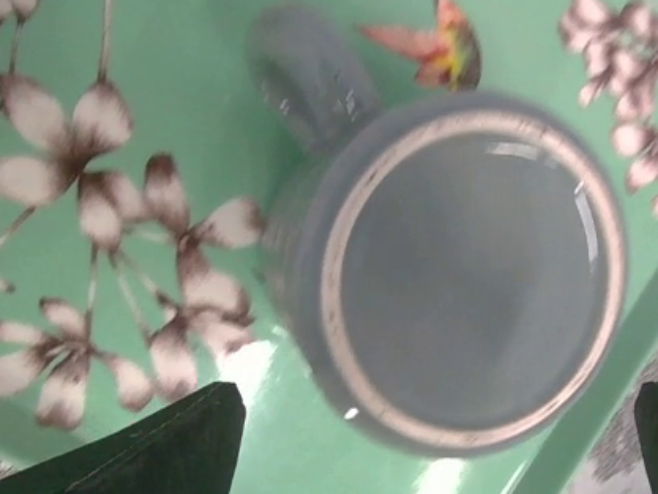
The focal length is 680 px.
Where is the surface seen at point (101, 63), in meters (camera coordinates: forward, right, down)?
(0.232, -0.069, -0.056)

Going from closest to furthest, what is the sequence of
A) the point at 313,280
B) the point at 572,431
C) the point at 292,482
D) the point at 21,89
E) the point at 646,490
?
the point at 313,280 → the point at 21,89 → the point at 292,482 → the point at 572,431 → the point at 646,490

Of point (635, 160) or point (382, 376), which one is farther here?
point (635, 160)

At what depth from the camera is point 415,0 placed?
0.838 feet

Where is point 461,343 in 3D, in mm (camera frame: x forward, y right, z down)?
(173, 35, 25)

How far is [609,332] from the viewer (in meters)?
0.185

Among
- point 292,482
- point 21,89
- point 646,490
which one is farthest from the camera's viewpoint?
point 646,490

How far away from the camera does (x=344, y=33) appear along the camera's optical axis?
25.0cm

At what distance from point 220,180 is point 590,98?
15.5 centimetres

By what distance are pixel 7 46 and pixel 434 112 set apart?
13.6 centimetres

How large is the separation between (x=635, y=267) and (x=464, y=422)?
0.522 ft

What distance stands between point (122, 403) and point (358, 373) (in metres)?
0.109

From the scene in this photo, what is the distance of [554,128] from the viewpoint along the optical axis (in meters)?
0.171

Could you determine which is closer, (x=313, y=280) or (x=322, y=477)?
(x=313, y=280)

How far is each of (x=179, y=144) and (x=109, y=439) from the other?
0.469ft

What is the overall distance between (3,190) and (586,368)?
7.23 inches

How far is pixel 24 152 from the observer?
0.229 meters

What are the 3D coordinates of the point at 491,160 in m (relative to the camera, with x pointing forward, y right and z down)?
(0.168, 0.041, -0.022)

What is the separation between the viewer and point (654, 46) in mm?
283

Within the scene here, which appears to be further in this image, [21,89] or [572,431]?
[572,431]

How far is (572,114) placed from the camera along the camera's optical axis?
0.905ft

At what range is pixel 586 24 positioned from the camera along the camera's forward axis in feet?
0.899

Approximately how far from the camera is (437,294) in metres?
0.170
